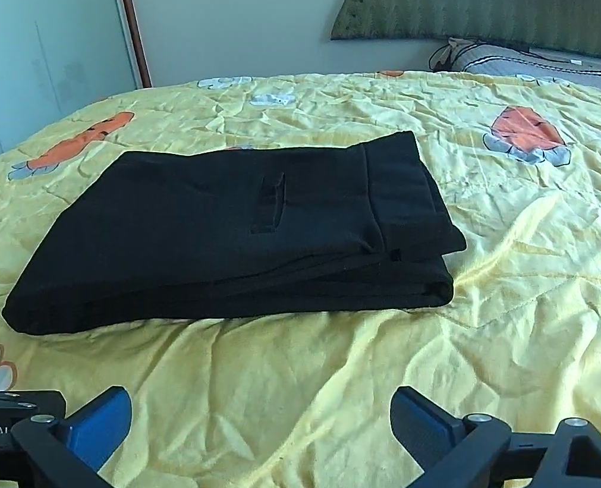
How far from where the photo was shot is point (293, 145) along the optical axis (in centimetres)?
45.5

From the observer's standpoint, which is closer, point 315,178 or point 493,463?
point 493,463

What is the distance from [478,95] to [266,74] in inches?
42.38

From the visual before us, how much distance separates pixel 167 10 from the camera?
4.729 ft

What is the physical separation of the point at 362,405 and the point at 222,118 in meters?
0.48

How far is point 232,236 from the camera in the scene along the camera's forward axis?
0.831 feet

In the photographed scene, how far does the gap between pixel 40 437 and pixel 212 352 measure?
15.1 centimetres

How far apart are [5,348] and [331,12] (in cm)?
143.4

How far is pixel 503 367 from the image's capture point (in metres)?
0.20

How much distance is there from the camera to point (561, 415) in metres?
0.16

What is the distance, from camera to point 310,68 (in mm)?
1478

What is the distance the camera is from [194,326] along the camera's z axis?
0.24 m

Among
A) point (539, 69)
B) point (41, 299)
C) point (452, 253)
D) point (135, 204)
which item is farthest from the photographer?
point (539, 69)

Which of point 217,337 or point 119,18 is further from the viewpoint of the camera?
point 119,18

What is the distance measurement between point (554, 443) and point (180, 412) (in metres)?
0.16

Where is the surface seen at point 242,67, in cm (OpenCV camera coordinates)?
(-19.7, -64.5, 152.4)

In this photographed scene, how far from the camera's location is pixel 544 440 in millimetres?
80

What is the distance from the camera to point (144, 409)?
19.1cm

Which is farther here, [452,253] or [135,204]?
[135,204]

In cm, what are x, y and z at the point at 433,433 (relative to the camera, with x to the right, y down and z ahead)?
(3.5, 4.8, 10.4)

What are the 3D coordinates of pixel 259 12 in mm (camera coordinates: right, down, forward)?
(-126, -811, 1401)

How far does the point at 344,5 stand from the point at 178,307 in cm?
136.1

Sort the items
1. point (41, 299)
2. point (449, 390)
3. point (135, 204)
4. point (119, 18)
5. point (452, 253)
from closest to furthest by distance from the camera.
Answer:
1. point (449, 390)
2. point (41, 299)
3. point (452, 253)
4. point (135, 204)
5. point (119, 18)
